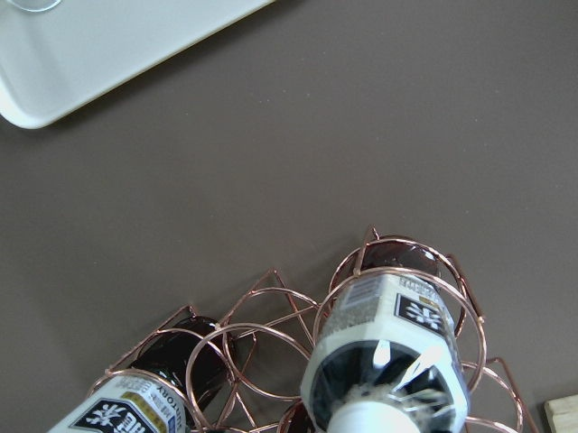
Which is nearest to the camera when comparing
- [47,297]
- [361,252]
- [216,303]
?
[361,252]

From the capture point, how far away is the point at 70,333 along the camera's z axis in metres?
0.397

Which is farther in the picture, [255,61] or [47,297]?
[47,297]

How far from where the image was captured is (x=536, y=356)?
0.337m

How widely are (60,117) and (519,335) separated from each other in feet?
1.347

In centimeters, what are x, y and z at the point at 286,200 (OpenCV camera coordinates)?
(-0.3, -1.2, 33.6)

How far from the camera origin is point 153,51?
1.053 feet

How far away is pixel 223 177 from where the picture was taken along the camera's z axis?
13.34 inches

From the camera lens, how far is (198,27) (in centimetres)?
31.1

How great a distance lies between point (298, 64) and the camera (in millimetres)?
310

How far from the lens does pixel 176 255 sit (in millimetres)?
362

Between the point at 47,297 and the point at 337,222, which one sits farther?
the point at 47,297

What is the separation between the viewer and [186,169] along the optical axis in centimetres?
34.2

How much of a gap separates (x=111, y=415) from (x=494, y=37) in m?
0.338

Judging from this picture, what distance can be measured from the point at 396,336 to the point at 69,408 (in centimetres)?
38.7

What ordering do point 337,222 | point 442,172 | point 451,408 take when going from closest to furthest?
1. point 451,408
2. point 442,172
3. point 337,222

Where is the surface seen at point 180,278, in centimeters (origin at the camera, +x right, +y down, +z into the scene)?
(-9.6, 5.5, 36.6)

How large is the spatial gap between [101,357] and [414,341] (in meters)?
0.331

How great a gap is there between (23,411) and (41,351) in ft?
0.267

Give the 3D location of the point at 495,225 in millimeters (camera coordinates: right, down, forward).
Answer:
(156, 7, 317)

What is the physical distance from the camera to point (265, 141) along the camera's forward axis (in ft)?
1.073

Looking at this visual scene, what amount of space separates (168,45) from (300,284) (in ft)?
0.708

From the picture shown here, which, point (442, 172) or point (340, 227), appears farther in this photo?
point (340, 227)
